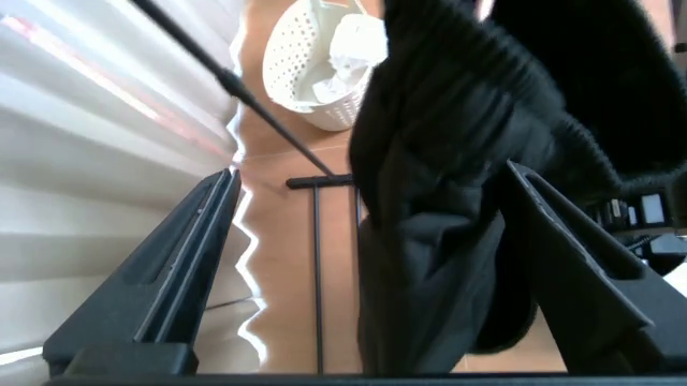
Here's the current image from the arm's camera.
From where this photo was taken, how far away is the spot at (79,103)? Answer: It's roughly 0.85 m from the lens.
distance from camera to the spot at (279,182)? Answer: The camera is 1.48 m from the spot at (279,182).
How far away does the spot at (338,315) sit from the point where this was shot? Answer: Approximately 1.33 m.
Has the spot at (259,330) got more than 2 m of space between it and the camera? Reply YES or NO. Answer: NO.
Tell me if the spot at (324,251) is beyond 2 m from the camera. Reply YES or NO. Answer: NO.
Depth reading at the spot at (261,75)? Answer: It's roughly 1.59 m from the lens.
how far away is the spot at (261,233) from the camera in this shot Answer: Looks like 1.47 m.
